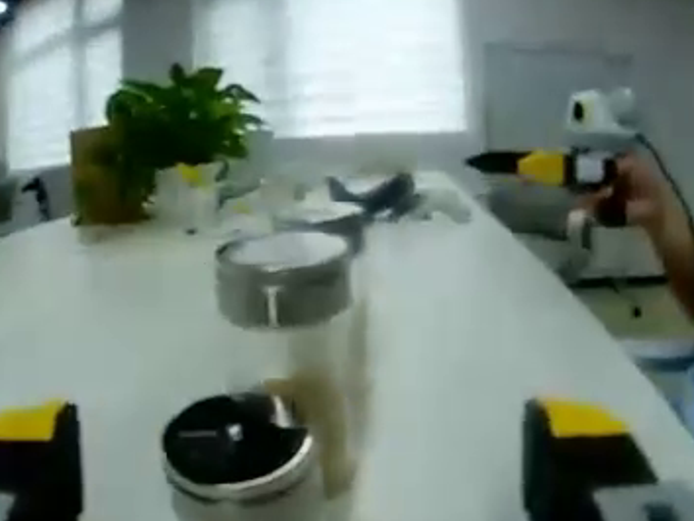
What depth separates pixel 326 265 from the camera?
0.483 feet

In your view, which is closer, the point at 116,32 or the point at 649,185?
the point at 649,185

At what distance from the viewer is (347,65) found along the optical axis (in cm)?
223.5

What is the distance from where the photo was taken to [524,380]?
26.2cm

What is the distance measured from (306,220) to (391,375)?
5.34 inches

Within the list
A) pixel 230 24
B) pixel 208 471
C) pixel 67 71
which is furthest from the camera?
pixel 67 71

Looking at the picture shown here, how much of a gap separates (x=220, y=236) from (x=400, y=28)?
198.7 cm

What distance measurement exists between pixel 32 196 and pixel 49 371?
295.3cm

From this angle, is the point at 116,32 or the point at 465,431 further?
the point at 116,32

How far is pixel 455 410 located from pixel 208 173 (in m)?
0.767

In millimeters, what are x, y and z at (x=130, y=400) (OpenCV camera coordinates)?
(-149, 102, 247)

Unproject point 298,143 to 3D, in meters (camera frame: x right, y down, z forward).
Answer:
(-0.288, -0.711, 2.419)

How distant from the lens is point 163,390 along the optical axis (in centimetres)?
26.4

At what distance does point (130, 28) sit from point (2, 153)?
203.2 centimetres

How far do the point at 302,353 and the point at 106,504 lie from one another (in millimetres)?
137

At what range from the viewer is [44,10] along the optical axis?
2.416 metres

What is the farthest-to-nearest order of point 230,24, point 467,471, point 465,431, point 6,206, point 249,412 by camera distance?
point 230,24, point 6,206, point 465,431, point 467,471, point 249,412

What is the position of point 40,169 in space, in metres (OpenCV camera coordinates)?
(-2.743, -0.780, 2.858)

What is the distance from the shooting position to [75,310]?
0.393 metres

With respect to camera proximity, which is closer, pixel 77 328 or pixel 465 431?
pixel 465 431

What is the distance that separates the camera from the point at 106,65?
248.4 cm

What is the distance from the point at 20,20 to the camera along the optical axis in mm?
2478

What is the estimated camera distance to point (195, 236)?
748 mm
